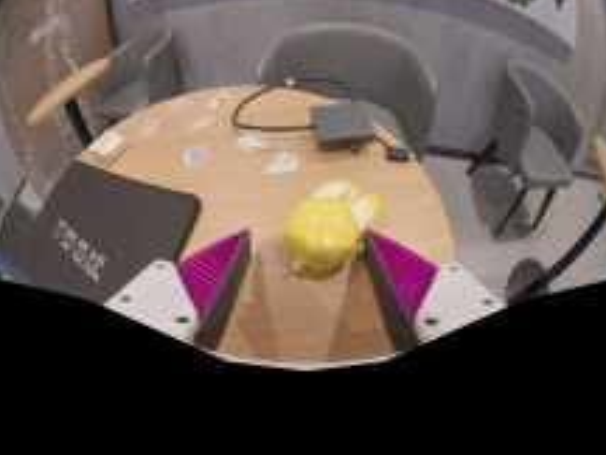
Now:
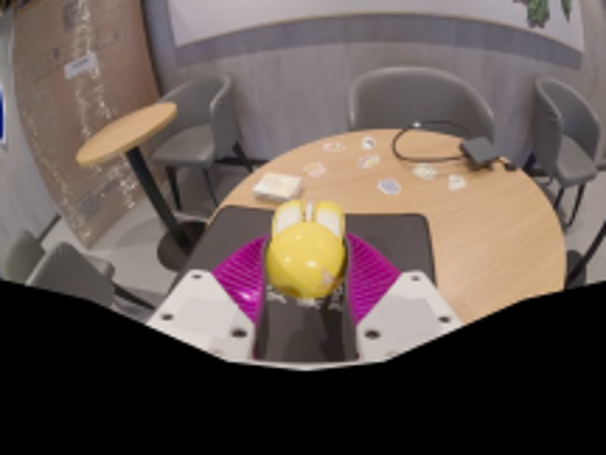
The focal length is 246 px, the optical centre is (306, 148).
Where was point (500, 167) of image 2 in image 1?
[381, 151]
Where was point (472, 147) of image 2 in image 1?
[326, 117]
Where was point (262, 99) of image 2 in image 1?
[202, 52]
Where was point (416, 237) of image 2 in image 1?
[173, 226]
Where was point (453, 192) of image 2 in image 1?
[267, 176]
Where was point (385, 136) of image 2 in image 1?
[242, 93]
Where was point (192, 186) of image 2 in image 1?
hidden
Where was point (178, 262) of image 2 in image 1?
hidden
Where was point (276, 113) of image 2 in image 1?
[215, 67]
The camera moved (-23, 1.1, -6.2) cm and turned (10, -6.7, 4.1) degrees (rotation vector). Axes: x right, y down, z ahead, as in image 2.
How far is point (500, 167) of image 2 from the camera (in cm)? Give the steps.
In image 1: (381, 151)
Lens distortion: too large to triangulate
Depth ~ 34.0 cm
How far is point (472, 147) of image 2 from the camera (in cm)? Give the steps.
In image 1: (326, 117)
Lens distortion: too large to triangulate
Depth ~ 35.1 cm
